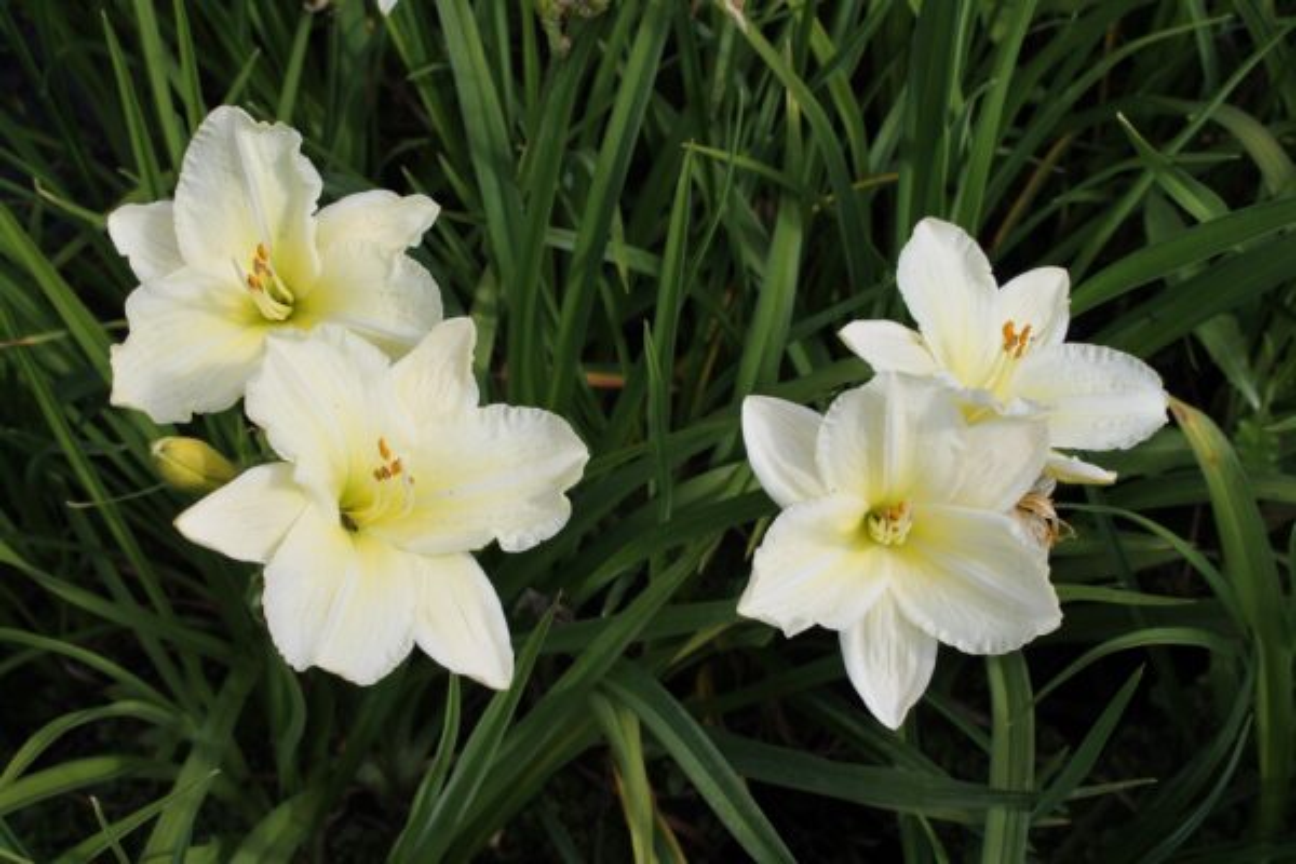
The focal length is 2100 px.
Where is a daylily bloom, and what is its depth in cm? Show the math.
Location: (387, 504)
Endpoints: (361, 681), (435, 327)
Apparent size = √((435 − 361)² + (681 − 327)²) = 362 px
Real size ≈ 11.8 cm
Depth = focal length × real size ÷ apparent size = 2100 × 11.8 ÷ 362 = 68.5 cm
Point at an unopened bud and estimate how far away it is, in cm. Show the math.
Location: (191, 465)
Endpoints: (150, 448), (232, 478)
Apparent size = √((232 − 150)² + (478 − 448)²) = 87 px
Real size ≈ 2.9 cm
Depth = focal length × real size ÷ apparent size = 2100 × 2.9 ÷ 87 = 70.0 cm
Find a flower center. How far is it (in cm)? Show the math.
Location: (379, 493)
Endpoints: (348, 530), (402, 463)
Apparent size = √((402 − 348)² + (530 − 463)²) = 86 px
Real size ≈ 2.9 cm
Depth = focal length × real size ÷ apparent size = 2100 × 2.9 ÷ 86 = 70.8 cm
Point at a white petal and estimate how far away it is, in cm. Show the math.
Location: (489, 482)
Endpoints: (374, 530), (579, 439)
Apparent size = √((579 − 374)² + (530 − 439)²) = 224 px
Real size ≈ 7.5 cm
Depth = focal length × real size ÷ apparent size = 2100 × 7.5 ÷ 224 = 70.3 cm
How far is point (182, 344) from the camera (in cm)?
69.9
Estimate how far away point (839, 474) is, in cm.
69.4
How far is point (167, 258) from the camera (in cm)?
72.8
